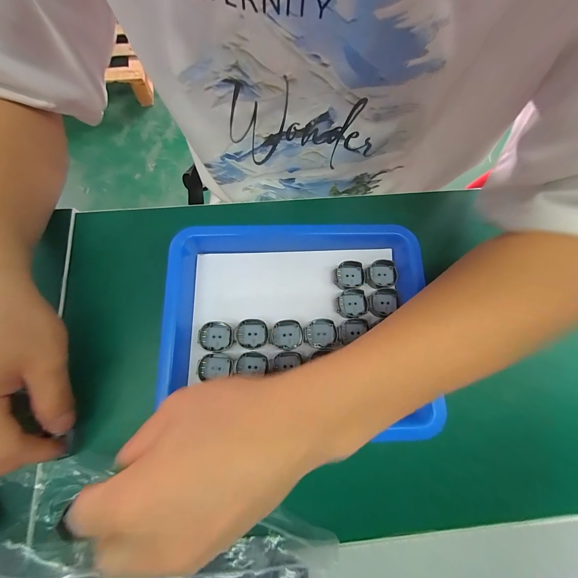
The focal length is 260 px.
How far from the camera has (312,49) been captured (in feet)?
0.571

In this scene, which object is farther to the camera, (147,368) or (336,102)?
(147,368)

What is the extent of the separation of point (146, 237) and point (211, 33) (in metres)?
0.190

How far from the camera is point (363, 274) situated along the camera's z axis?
235 mm

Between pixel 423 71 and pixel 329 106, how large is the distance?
2.72 inches

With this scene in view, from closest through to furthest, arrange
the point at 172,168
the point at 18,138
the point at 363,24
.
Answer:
the point at 363,24 → the point at 18,138 → the point at 172,168

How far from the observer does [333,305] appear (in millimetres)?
233

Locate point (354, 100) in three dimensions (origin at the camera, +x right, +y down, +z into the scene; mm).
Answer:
(51, -148, 200)

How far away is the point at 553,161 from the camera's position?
148 mm

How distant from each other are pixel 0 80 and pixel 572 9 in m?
0.378

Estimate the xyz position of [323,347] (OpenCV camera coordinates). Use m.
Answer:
(0.029, 0.050, 0.219)

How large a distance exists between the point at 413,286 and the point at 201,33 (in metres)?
0.243

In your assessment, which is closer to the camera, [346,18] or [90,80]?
[346,18]

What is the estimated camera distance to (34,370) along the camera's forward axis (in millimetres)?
164

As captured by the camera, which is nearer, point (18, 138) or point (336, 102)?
point (336, 102)

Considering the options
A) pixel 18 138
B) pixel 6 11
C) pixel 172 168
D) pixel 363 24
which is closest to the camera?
pixel 363 24

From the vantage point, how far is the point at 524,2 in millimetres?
132

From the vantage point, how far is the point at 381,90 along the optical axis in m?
0.188

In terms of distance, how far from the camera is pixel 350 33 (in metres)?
0.161

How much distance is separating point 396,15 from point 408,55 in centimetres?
2.3

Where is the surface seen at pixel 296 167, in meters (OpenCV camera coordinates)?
(0.007, -0.124, 0.262)

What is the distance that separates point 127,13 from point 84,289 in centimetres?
21.4

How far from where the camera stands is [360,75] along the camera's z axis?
0.182m
